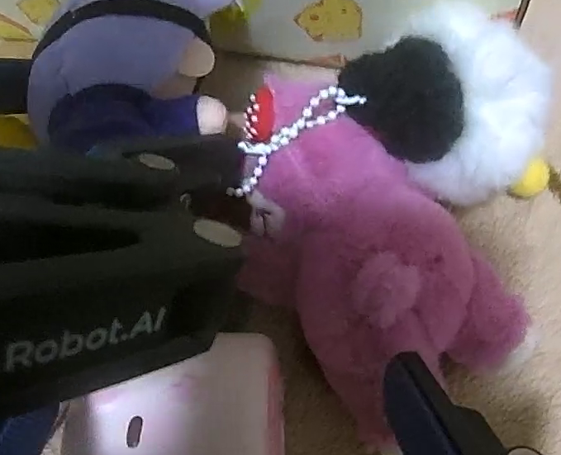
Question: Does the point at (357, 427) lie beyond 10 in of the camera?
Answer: No

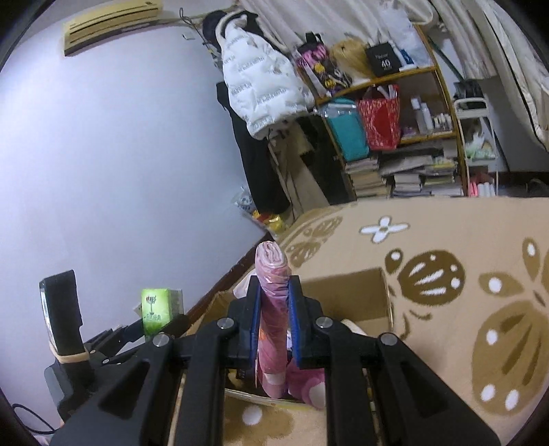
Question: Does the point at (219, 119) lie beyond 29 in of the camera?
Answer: Yes

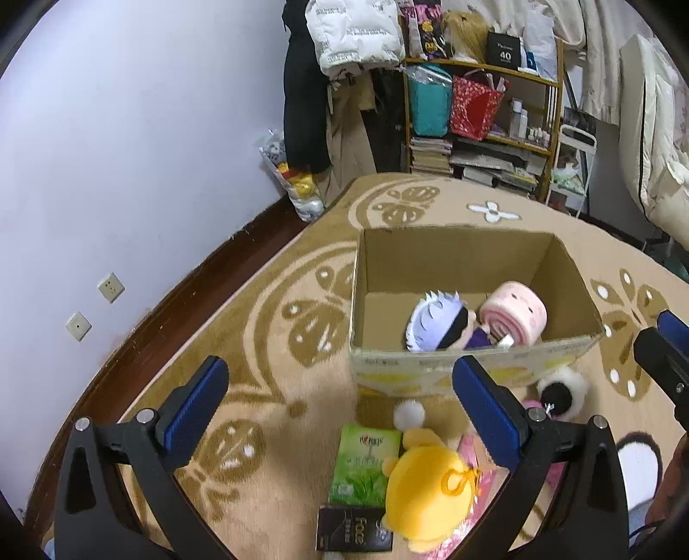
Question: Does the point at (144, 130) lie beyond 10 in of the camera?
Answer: Yes

